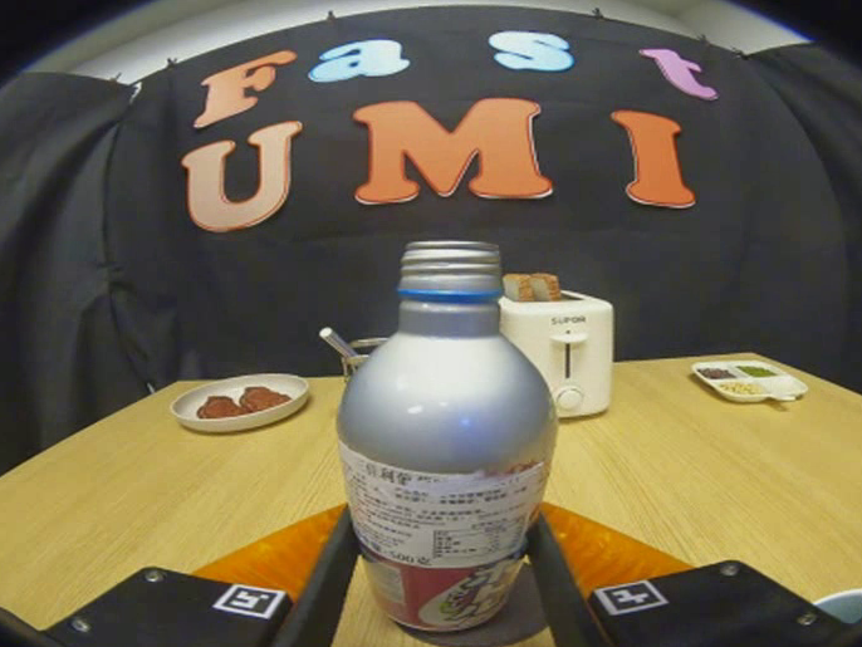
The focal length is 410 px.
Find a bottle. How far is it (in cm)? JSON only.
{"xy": [449, 416], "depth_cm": 9.2}
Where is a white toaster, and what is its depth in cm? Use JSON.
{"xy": [561, 331], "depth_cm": 41.3}
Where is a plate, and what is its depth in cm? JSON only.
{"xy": [287, 385], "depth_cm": 59.6}
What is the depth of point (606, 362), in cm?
42.6
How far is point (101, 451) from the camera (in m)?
0.426
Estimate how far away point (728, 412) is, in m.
0.398
